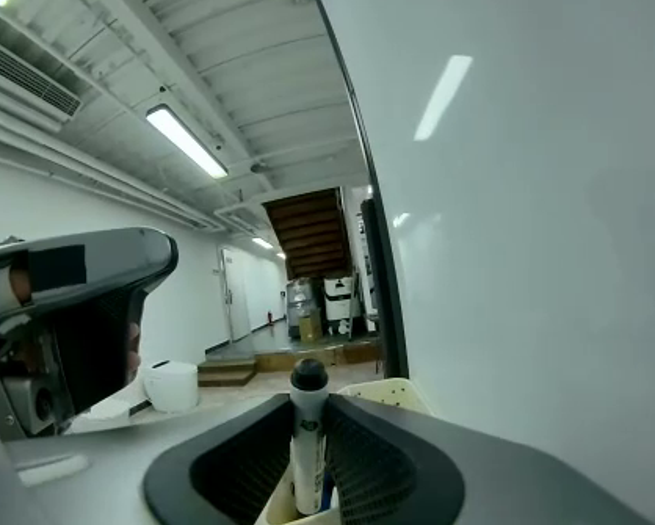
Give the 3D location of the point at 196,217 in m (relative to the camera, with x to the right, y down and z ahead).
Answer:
(-1.921, -0.705, 3.211)

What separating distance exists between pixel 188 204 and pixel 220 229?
0.671m

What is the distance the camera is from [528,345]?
64mm

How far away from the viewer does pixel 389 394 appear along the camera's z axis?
0.576ft

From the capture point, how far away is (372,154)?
199 millimetres

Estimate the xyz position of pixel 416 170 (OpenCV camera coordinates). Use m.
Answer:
(0.049, -0.052, 0.125)

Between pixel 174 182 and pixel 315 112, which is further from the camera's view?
pixel 174 182

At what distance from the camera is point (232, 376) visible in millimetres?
2810

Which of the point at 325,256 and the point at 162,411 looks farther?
the point at 325,256

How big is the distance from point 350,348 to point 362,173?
96.39 inches

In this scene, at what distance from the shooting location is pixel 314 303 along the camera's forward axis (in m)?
4.005

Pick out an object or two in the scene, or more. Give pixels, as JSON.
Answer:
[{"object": "marker", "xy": [307, 433]}]

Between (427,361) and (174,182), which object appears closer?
(427,361)

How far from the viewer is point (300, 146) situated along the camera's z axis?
2.353 meters

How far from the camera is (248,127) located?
7.158 ft

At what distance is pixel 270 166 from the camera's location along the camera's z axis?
2.960 meters

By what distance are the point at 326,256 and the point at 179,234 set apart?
2567mm

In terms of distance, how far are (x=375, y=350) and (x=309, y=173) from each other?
2603mm
